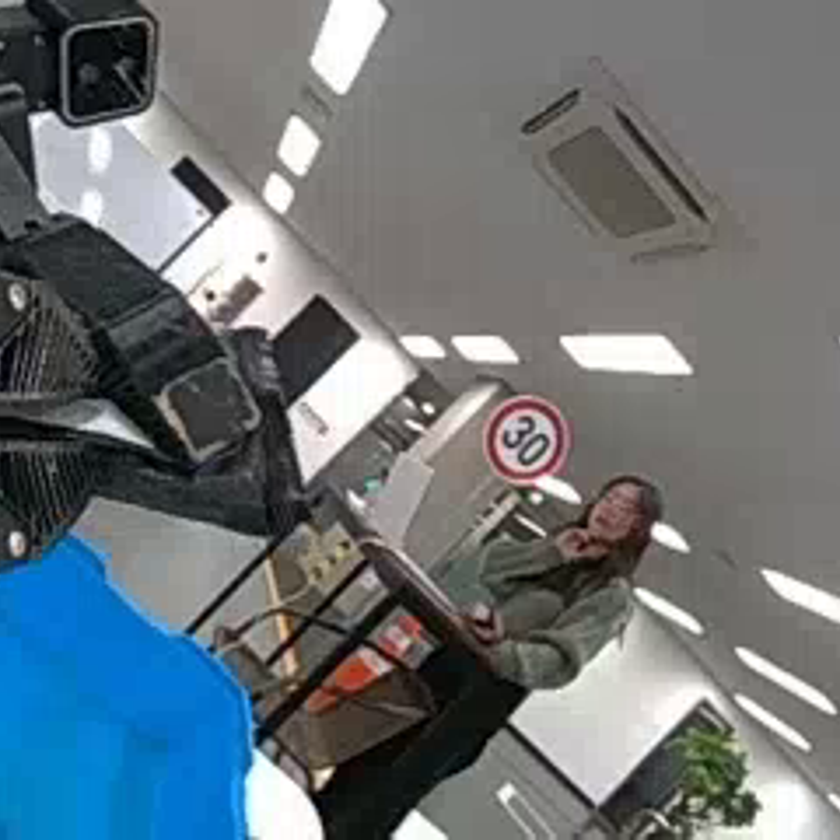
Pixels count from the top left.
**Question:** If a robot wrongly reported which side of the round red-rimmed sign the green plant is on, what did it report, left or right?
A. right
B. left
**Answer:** B

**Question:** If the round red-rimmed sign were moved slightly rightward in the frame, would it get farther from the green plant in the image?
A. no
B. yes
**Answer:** A

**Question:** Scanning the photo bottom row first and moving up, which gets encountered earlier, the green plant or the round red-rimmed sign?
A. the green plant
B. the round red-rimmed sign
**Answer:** A

